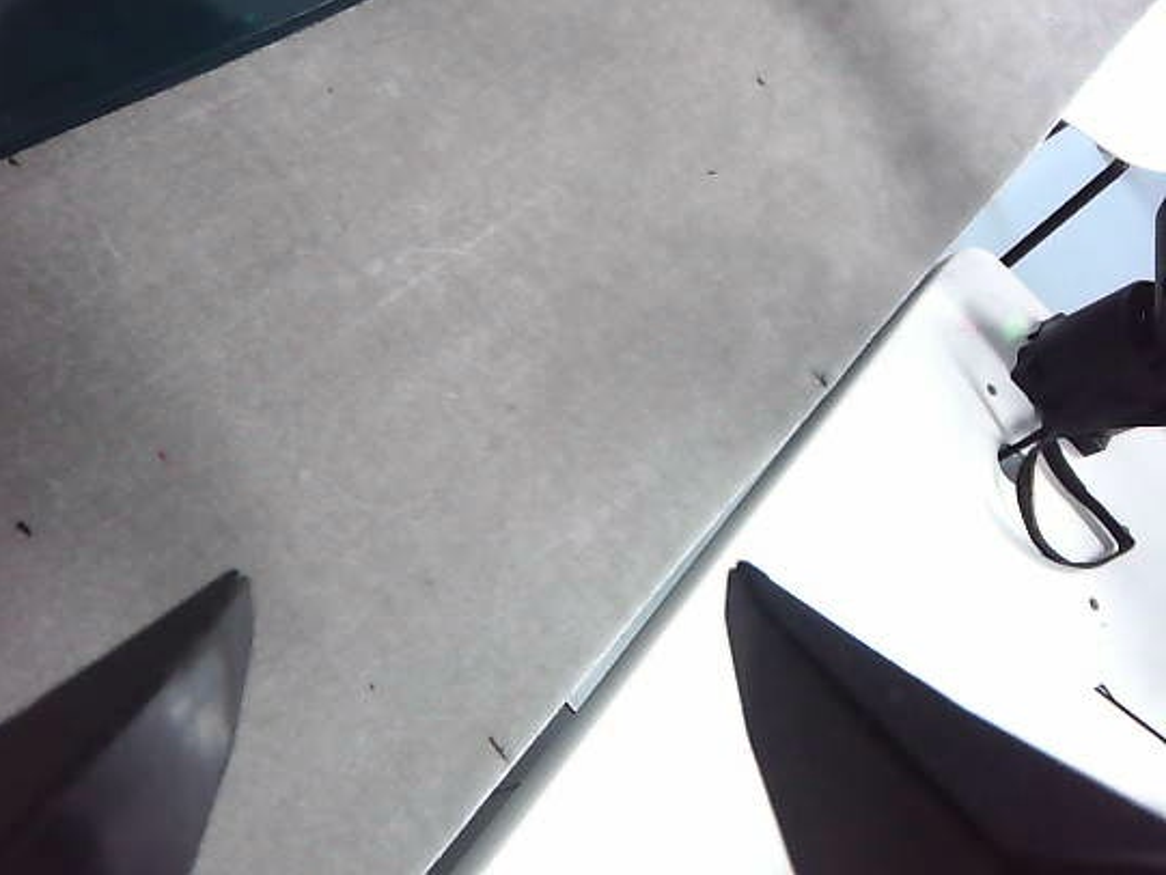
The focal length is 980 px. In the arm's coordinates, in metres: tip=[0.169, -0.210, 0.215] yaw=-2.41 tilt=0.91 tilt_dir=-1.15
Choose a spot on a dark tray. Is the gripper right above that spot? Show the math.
Dark tray: at (18, 11)
Going straight down, the gripper lands at: (253, 764)
Error right in the picture ≈ -0.110 m
Error up in the picture ≈ 0.234 m
Picture right, in the arm's axes = (cos(yaw), sin(yaw)) = (cos(-2.41), sin(-2.41)) = (-0.744, -0.668)
Picture up, in the arm's axes = (-sin(yaw), cos(yaw)) = (0.668, -0.744)
Move = error right * picture right + error up * picture up = -0.110 * (-0.744, -0.668) + 0.234 * (0.668, -0.744) = (0.238, -0.101) m
New position = tip + move = (0.169, -0.210) + (0.238, -0.101) = (0.407, -0.311) m
Distance to move = sqrt(0.238^2 + (-0.101)^2) = 0.259 m
Lined up (within 0.02 m)? 0.259 >= 0.02, so no
